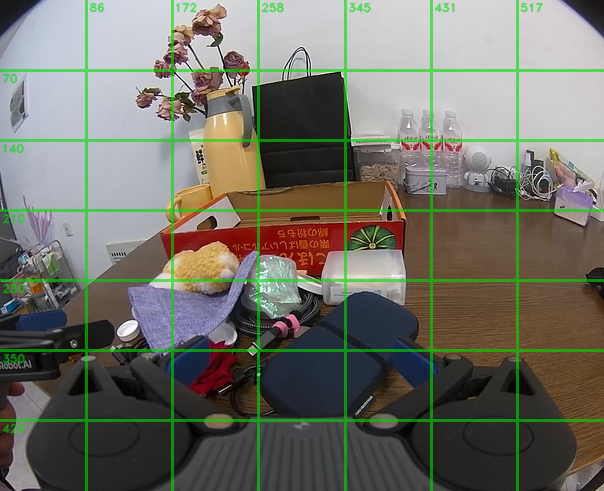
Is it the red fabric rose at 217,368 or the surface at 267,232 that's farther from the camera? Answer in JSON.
{"estimate": "surface at 267,232"}
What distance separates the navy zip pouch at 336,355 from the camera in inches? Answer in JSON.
{"estimate_in": 7.3}
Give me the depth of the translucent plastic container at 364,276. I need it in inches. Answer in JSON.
{"estimate_in": 10.5}
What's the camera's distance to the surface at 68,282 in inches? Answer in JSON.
{"estimate_in": 56.6}
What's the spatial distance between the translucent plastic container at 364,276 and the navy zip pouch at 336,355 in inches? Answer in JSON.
{"estimate_in": 4.0}
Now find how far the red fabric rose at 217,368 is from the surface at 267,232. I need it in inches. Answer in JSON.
{"estimate_in": 6.8}
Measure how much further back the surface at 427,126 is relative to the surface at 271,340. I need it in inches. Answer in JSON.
{"estimate_in": 18.2}
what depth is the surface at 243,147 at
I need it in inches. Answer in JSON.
{"estimate_in": 24.3}
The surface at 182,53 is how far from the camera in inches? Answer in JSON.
{"estimate_in": 21.0}
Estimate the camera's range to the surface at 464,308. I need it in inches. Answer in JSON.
{"estimate_in": 9.9}
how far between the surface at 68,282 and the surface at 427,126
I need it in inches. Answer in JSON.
{"estimate_in": 85.9}
